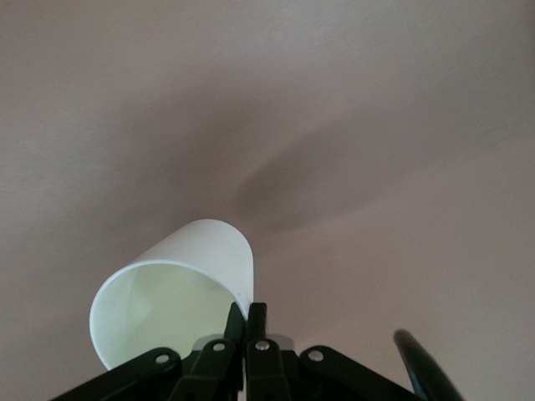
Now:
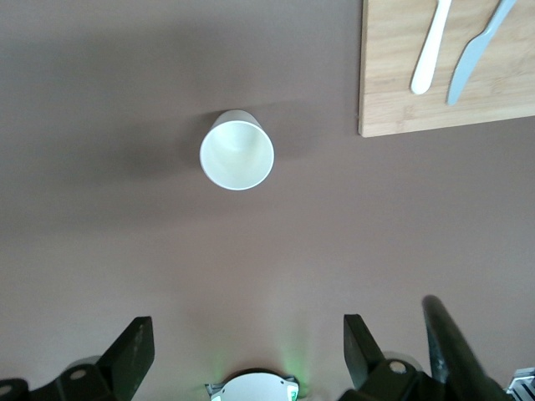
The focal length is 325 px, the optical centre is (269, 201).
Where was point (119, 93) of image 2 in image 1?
[197, 176]
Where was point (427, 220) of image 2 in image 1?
out of view
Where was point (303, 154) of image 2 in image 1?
[481, 177]
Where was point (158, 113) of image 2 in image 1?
[254, 185]
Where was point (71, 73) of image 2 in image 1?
[131, 170]
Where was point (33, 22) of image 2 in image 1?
[74, 121]
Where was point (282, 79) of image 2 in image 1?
[426, 74]
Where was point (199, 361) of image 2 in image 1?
out of view
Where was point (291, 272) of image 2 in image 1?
[494, 353]
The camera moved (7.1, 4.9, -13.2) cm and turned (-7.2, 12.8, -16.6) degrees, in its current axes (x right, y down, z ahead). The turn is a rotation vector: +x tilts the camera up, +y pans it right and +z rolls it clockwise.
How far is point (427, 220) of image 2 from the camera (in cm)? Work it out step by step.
Match in image 1: out of view, so can't triangulate
Estimated depth: about 50.4 cm
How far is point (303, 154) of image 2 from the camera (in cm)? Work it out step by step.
Match in image 1: (481, 177)
Lens distortion: small
Corrected for the turn = (481, 177) rotated by (7.2, -12.8, 16.6) degrees = (395, 187)
Parallax in x = 395 - 303 = 92 px
Pixels from centre = 395 - 269 = 126 px
Depth = (focal length * move right - pixels from centre * move ahead) / parallax = (325 * 7.1 - 126 * (-13.2)) / 92 = (2307.5 - (-1663.2)) / 92 = 3970.7 / 92 = 43.2 cm
